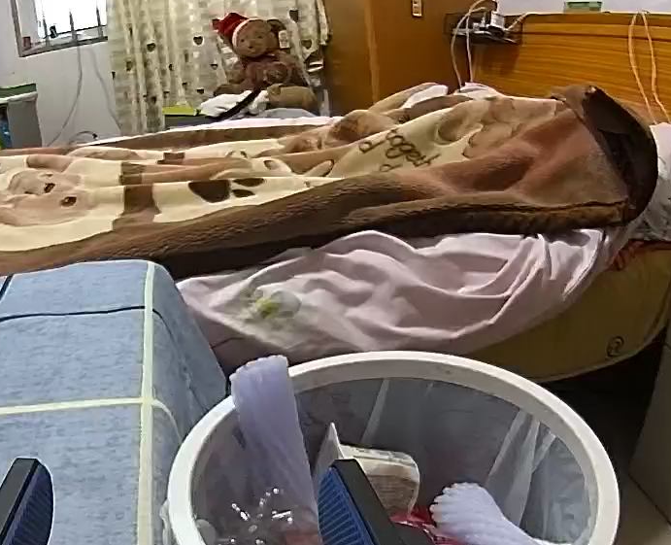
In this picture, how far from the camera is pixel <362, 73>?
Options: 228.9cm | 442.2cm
228.9cm
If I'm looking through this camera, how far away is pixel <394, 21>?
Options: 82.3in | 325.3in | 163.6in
82.3in
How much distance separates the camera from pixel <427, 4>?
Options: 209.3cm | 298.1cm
209.3cm
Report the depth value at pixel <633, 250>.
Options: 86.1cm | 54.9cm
86.1cm
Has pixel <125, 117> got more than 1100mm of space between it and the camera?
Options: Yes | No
Yes
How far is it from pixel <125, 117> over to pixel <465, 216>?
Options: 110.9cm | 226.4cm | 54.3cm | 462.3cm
226.4cm
